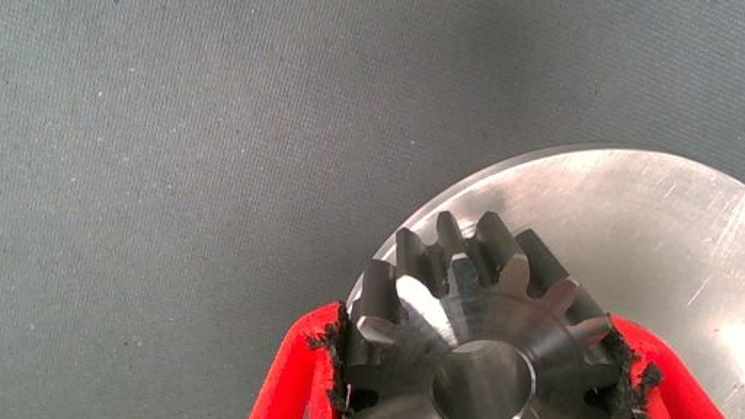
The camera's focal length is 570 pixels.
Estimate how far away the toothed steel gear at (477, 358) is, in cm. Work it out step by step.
Physical size ≈ 3.8 cm
Edges: (347, 358), (606, 358)
Apparent size = 606 − 347 = 259 px
Depth = focal length × physical size ÷ apparent size = 570 × 3.8 ÷ 259 = 8.4 cm
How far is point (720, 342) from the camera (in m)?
0.143
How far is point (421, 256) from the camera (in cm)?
9.3
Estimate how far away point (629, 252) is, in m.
0.134
